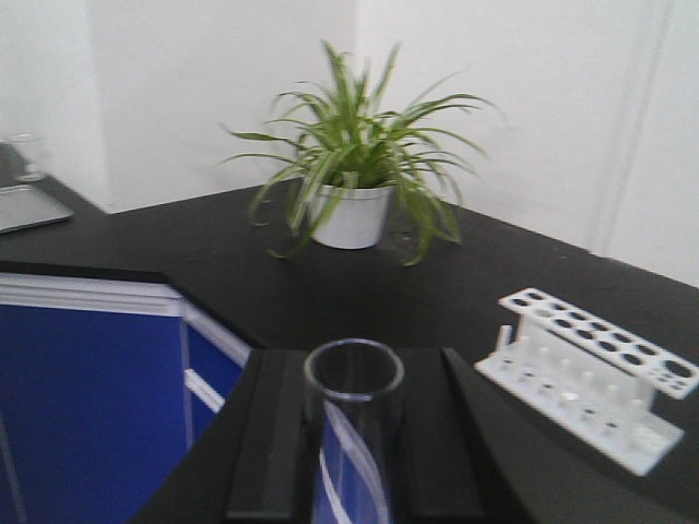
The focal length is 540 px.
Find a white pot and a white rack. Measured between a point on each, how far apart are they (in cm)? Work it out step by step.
White pot: pixel (355, 224), depth ≈ 101.5 cm
White rack: pixel (601, 401), depth ≈ 62.6 cm
Gap across the image ≈ 35.3 cm
Depth gap = 101.5 − 62.6 = 38.9 cm
Straight-line distance = √(gap across the image² + depth gap²) = √(35.3² + 38.9²) = 52.5 cm
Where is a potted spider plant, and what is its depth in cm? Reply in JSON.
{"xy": [360, 153], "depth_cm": 96.1}
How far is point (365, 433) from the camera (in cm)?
9.2
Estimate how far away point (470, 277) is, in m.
0.97
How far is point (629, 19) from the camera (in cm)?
97.6
